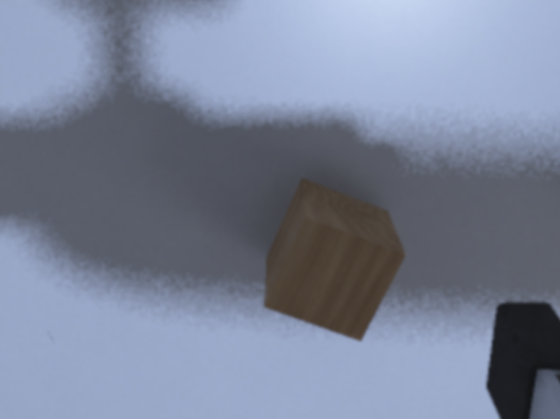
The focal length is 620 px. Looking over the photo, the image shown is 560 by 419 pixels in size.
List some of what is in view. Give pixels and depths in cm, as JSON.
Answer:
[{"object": "block", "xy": [331, 261], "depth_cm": 20.8}]

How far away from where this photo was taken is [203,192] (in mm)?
237

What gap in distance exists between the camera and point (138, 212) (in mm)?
240

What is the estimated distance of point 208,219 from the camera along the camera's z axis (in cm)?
24.1

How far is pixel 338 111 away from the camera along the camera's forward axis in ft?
0.735

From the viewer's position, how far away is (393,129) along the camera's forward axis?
0.227 metres

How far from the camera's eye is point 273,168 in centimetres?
23.3
